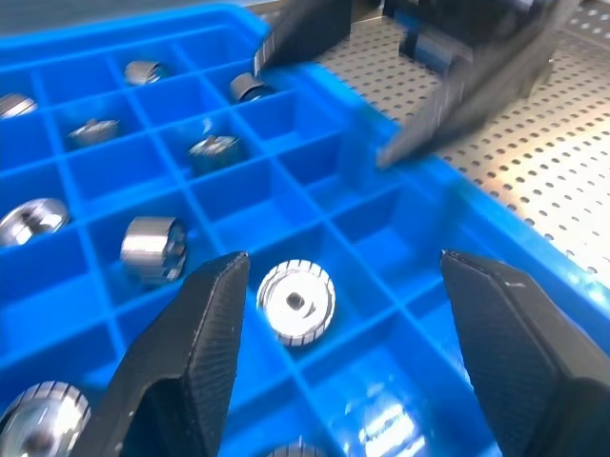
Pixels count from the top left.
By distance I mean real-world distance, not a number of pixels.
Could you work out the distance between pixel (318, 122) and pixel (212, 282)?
about 0.194 m
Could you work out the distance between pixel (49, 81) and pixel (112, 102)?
about 0.059 m
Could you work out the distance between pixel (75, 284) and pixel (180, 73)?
about 0.193 m
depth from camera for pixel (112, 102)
about 0.252 m
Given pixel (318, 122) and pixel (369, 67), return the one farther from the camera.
pixel (369, 67)
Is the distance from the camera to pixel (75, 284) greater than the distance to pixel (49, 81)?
nope
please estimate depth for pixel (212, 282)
about 0.079 m
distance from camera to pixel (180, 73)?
about 0.302 m
